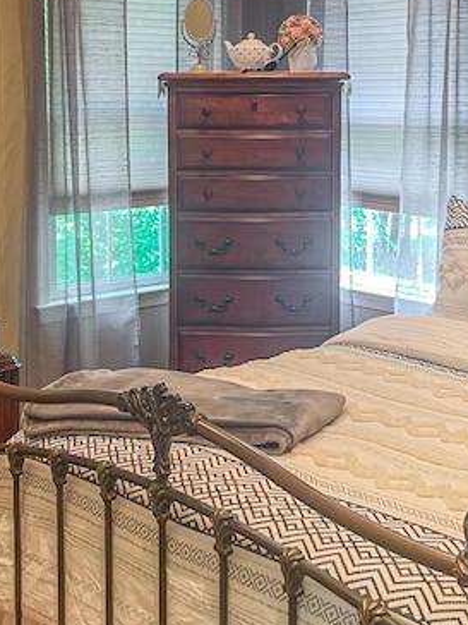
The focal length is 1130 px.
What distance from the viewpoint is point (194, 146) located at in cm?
436

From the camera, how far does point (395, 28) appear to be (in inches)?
180

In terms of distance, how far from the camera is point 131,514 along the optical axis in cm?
219

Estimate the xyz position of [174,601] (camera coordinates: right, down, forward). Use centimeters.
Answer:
(-11, 51, 208)

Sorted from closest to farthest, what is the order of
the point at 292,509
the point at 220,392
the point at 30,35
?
the point at 292,509
the point at 220,392
the point at 30,35

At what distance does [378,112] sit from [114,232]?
1226mm

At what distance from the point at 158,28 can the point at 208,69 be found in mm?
275

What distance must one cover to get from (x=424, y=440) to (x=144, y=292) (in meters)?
2.65

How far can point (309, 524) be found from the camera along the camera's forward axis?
192cm

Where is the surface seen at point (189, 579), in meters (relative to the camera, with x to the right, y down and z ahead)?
(-0.08, 0.47, 2.05)

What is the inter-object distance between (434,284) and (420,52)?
92 centimetres

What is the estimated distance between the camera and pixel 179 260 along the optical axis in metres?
4.42

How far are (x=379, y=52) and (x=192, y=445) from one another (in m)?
2.79

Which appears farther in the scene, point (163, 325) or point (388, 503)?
point (163, 325)

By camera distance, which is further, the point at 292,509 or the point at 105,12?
the point at 105,12

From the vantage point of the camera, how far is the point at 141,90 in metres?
4.76

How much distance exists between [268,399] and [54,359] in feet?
7.28

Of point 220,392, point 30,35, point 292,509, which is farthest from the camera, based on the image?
point 30,35

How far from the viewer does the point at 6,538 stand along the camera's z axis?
2.53m

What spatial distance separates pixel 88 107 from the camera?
14.8ft

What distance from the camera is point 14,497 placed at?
243 centimetres

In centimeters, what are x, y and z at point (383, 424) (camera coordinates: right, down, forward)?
(34, 25, 257)

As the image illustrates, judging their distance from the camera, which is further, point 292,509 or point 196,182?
point 196,182
